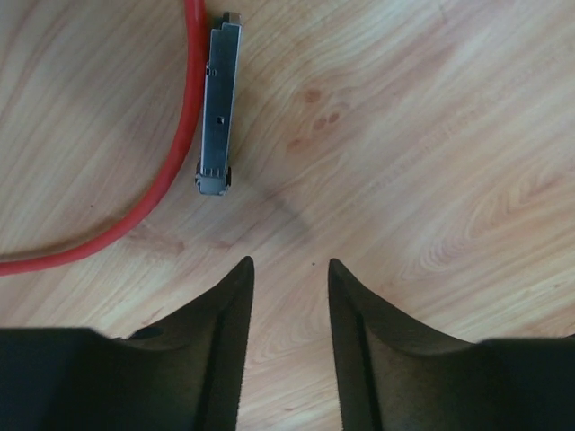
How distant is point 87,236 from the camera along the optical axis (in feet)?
0.48

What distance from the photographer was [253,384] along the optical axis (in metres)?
0.26

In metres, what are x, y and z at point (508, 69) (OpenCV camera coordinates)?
(0.072, -0.050, 0.117)

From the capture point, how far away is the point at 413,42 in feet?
0.35

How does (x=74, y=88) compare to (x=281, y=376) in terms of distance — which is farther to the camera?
(x=281, y=376)

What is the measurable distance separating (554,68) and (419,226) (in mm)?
78

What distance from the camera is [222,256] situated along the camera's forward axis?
0.537ft

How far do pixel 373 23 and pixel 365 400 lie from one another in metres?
0.10

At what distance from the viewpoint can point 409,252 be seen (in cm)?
17.6

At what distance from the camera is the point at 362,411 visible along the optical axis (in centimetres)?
7.5

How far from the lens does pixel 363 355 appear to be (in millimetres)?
75

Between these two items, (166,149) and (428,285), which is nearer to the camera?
(166,149)

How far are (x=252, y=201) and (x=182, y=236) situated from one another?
36 mm

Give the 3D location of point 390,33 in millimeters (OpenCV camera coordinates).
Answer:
(29, -56, 105)

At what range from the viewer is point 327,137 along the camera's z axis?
12.7 cm

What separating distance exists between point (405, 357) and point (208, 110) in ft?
0.28

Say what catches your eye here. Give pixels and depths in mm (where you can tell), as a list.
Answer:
- small grey metal stub [217,107]: 102 mm
- red cable [185,136]

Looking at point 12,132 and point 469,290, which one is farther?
point 469,290
